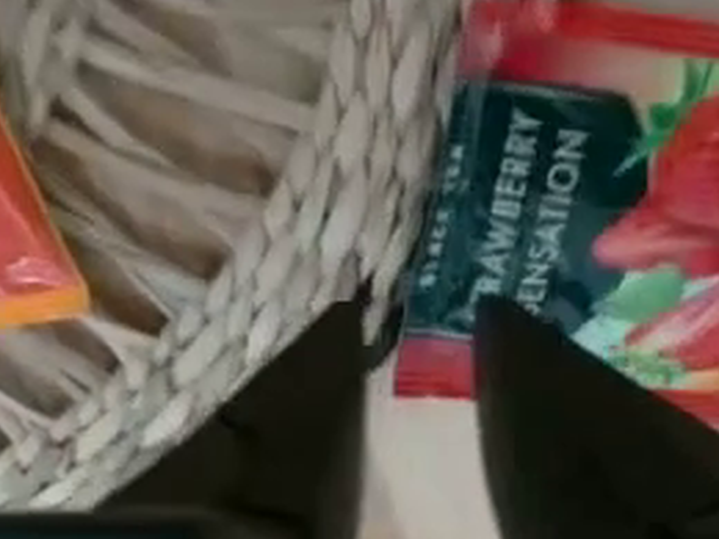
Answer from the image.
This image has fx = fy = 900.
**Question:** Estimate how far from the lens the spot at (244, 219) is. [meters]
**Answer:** approx. 0.14m

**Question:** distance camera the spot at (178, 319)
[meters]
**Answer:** approx. 0.15m

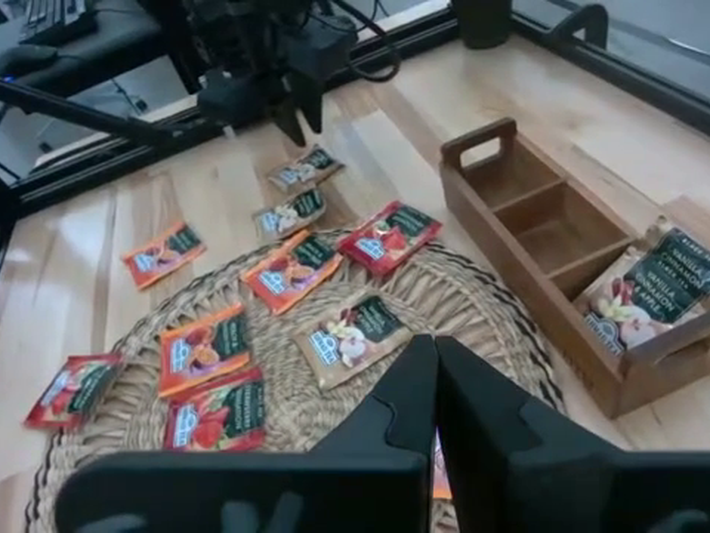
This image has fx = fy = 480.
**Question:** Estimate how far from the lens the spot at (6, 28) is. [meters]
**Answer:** approx. 1.02m

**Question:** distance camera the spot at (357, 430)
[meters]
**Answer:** approx. 0.06m

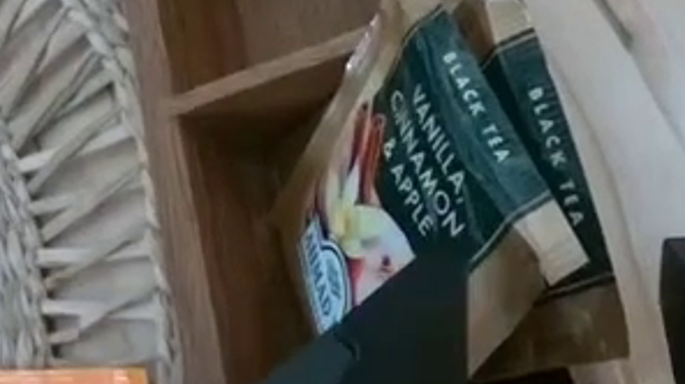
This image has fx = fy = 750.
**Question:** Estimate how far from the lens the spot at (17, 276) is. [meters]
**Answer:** approx. 0.22m

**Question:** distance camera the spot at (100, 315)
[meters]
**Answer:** approx. 0.21m

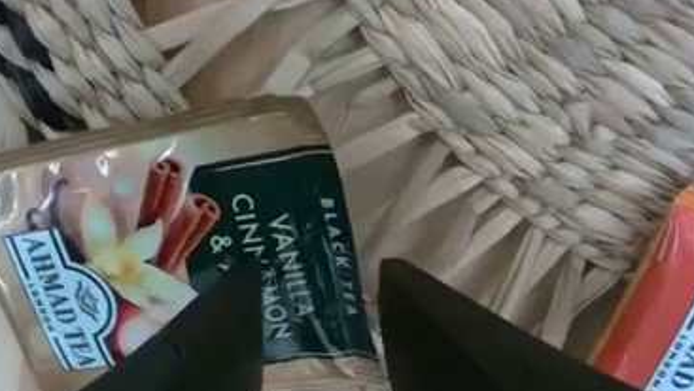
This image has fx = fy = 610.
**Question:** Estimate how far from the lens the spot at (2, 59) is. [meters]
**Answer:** approx. 0.10m

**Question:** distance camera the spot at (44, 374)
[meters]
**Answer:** approx. 0.11m

